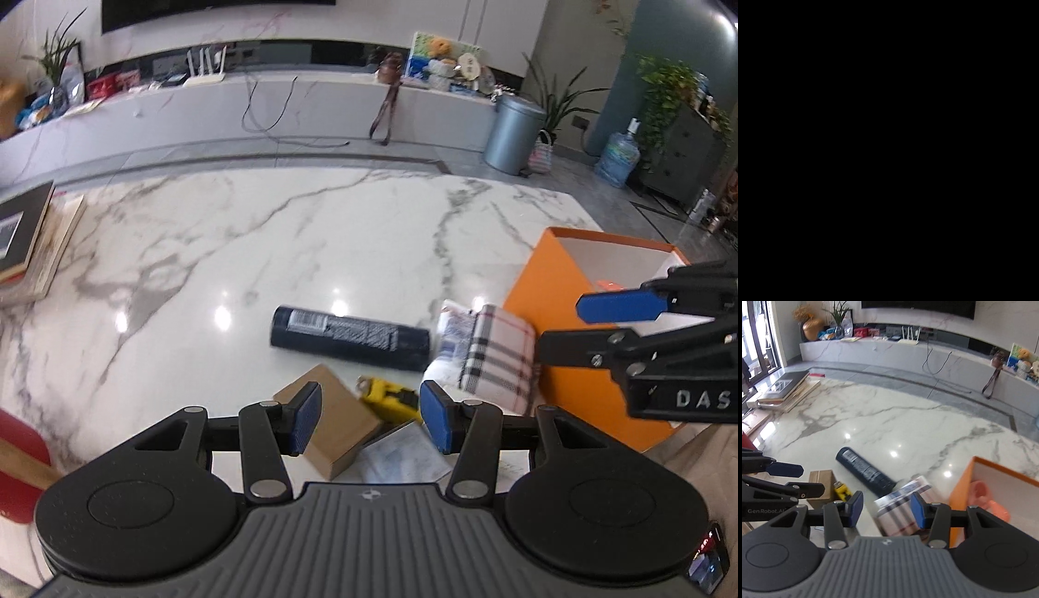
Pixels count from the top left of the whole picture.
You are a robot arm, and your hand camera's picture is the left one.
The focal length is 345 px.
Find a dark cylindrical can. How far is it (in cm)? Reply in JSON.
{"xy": [351, 339], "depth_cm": 27.7}
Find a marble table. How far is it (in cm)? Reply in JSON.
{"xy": [259, 249], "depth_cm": 37.2}
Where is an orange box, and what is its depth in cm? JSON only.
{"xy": [544, 294], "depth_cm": 29.1}
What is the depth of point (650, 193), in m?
2.089
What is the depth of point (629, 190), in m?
2.048
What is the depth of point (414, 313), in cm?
34.3
